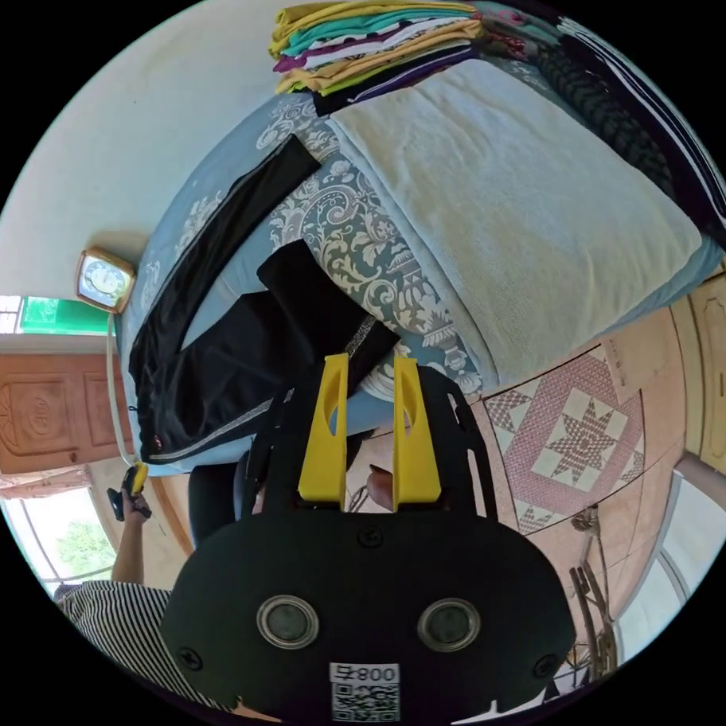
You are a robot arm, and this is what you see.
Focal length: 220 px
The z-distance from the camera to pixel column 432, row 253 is 168 mm.
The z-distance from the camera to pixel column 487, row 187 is 146 mm.
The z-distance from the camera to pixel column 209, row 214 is 383 mm.
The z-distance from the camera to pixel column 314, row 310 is 233 mm.
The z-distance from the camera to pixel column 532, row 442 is 608 mm.
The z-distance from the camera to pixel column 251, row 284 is 300 mm.
